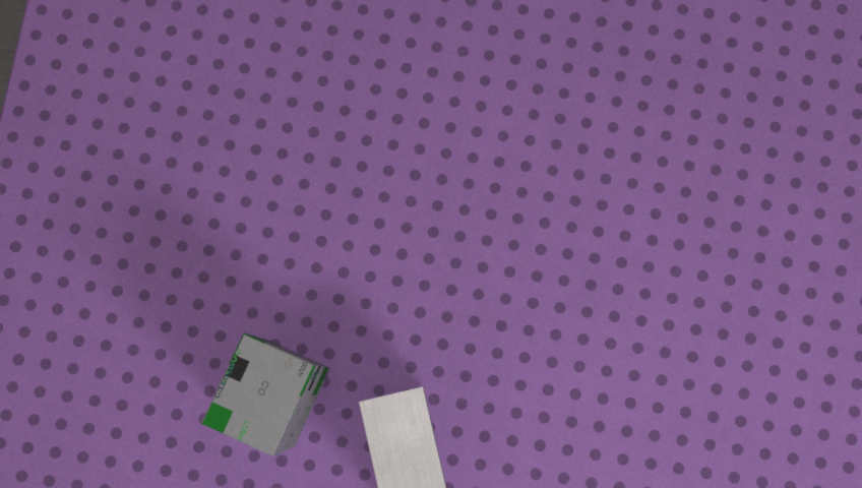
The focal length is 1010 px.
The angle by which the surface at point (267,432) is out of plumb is 90°.
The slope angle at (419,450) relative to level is 0°.
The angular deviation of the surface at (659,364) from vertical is 90°.
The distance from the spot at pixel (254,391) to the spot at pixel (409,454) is 9.5 centimeters.
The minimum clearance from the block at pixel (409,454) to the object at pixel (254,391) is 2.9 centimeters.
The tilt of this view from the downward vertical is 8°.
